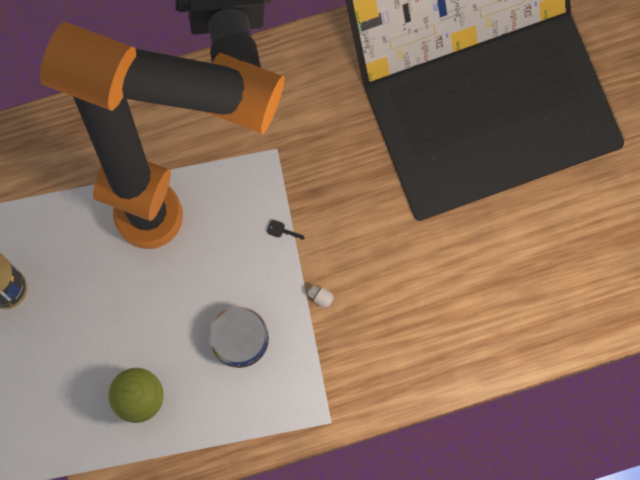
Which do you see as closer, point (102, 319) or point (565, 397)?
point (102, 319)

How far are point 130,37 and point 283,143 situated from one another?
800 mm

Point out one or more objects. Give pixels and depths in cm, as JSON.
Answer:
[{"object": "can", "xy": [238, 337], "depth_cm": 243.0}, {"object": "laptop", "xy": [479, 94], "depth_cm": 252.4}]

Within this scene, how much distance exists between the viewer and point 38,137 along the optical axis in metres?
2.54

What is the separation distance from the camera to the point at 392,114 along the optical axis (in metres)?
2.52

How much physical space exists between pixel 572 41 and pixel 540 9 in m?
0.07

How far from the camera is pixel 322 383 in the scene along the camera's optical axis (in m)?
2.45

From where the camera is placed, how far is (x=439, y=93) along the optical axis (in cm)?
252.5

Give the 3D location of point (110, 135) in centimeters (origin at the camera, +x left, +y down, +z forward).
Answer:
(25.1, -12.5, 204.1)

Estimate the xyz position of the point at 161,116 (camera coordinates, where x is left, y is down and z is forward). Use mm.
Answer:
(237, -185, 2542)

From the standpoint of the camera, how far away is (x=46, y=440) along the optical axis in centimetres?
244.1

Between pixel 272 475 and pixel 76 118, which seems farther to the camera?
pixel 272 475

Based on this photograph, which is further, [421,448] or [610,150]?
[421,448]

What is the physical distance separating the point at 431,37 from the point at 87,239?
0.59 metres

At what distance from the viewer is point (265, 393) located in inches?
96.35

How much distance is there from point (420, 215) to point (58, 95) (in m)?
0.57

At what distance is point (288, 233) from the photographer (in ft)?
8.18

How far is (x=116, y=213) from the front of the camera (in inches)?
97.44
